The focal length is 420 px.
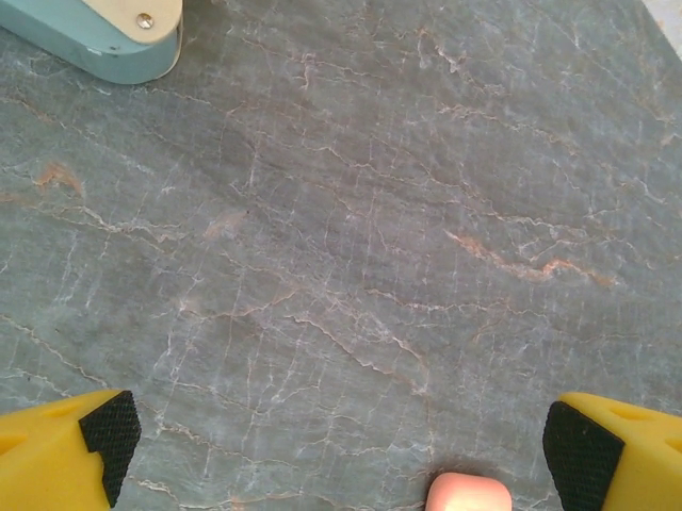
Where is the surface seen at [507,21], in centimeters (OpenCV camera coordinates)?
(12.8, -17.6, 31.0)

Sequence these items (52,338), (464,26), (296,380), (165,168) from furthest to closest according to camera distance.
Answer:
(464,26) → (296,380) → (165,168) → (52,338)

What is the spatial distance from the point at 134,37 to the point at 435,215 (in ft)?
0.626

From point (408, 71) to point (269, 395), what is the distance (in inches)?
8.52

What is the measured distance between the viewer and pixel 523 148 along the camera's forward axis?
31.0 centimetres

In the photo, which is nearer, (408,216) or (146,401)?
(146,401)

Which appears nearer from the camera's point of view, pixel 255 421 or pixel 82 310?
pixel 82 310

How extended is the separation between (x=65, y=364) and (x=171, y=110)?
13.1 centimetres

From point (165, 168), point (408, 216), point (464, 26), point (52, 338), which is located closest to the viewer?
point (52, 338)

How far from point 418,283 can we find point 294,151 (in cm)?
11.1

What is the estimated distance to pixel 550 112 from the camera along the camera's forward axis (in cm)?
32.4

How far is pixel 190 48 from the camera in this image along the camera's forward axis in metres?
0.216

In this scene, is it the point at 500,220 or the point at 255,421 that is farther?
the point at 500,220

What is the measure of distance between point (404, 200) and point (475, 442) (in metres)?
0.168

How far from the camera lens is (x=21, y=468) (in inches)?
2.43

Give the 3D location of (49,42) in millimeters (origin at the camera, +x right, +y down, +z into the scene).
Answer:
(-121, -91, 175)

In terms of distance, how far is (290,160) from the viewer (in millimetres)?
235

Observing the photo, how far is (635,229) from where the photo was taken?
361 millimetres

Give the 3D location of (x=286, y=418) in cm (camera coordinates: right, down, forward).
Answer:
(-2.7, 8.8, 22.7)

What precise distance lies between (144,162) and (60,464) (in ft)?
0.538

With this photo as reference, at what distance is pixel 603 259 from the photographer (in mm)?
341

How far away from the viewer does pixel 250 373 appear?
0.722 feet

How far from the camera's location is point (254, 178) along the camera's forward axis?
8.90 inches
